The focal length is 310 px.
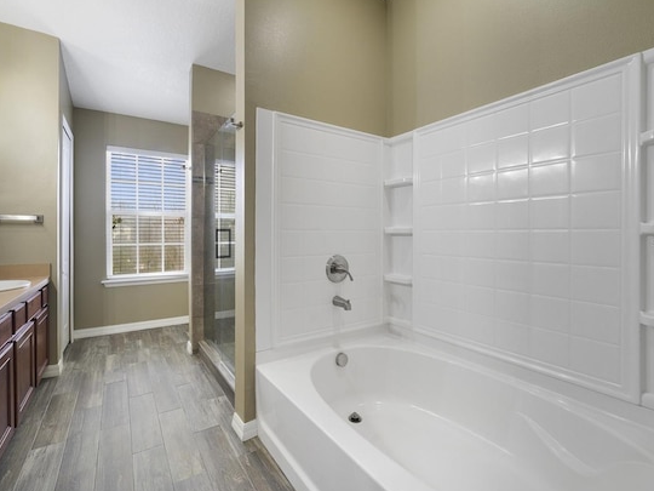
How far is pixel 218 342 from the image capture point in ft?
8.52

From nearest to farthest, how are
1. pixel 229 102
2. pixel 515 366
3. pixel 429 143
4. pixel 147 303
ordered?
pixel 515 366 → pixel 429 143 → pixel 229 102 → pixel 147 303

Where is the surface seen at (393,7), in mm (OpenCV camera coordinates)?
(463, -1707, 2229)

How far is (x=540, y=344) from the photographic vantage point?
1.52 meters

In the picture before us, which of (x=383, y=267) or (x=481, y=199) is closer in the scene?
(x=481, y=199)

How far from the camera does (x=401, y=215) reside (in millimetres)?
2207

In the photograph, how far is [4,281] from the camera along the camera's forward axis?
210cm

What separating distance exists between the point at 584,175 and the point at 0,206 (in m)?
3.69

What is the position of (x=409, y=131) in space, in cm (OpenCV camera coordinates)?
(55, -77, 212)

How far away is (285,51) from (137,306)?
3409mm

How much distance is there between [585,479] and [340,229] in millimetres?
1563

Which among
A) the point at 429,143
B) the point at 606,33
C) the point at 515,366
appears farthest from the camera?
the point at 429,143

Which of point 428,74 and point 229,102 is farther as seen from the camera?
point 229,102

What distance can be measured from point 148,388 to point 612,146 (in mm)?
3113

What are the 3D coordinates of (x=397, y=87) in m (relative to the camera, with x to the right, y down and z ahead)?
(0.49, -1.11, 2.19)

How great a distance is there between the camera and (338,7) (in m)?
2.03

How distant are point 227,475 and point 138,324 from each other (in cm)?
287

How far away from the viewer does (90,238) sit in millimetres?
3467

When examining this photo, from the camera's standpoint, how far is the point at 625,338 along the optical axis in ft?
4.20

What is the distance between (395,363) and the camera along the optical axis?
2001 millimetres

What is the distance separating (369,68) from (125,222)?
3387 millimetres

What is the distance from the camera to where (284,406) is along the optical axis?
4.92 ft

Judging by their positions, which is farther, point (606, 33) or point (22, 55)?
point (22, 55)
